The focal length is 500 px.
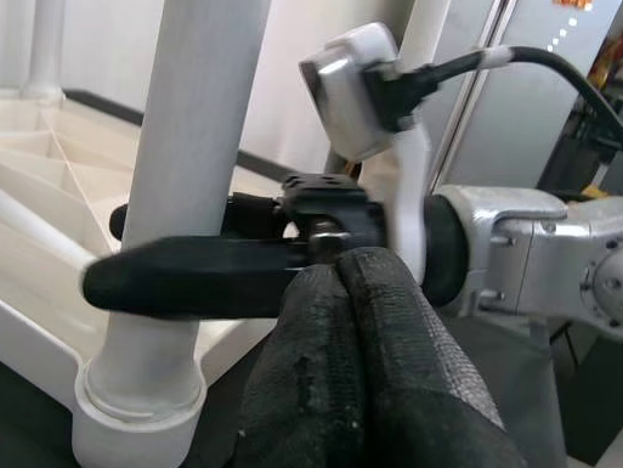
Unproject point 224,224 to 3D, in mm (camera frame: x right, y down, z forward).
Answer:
(-38, -4, 213)

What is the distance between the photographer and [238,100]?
6.91 inches

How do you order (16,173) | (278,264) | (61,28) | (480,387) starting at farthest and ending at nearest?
(61,28)
(16,173)
(278,264)
(480,387)

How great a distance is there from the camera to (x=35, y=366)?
0.234m

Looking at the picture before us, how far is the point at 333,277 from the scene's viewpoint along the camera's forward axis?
3.29 inches

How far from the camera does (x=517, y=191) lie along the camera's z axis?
234mm

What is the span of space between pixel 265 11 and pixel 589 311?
0.626 feet

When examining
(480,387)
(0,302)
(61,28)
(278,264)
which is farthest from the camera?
(61,28)

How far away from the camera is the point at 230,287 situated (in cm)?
16.4

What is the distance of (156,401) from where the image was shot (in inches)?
8.02

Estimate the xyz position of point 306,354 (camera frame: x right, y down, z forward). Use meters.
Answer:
(-0.001, 0.016, 0.065)

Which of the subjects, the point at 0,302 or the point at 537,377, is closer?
the point at 0,302

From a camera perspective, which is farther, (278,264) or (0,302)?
(0,302)

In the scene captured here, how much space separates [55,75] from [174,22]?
48.5cm

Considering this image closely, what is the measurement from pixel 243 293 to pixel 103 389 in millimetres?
87

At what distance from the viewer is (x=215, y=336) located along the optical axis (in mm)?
255

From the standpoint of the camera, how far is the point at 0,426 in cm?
21.6

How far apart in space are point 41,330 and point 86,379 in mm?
38

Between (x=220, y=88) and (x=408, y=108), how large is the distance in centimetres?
6.8

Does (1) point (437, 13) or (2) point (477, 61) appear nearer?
(2) point (477, 61)

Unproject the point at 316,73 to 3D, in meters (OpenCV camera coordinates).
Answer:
(0.002, -0.061, 0.187)

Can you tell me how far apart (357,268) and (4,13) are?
77.5 cm

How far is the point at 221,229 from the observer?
214mm
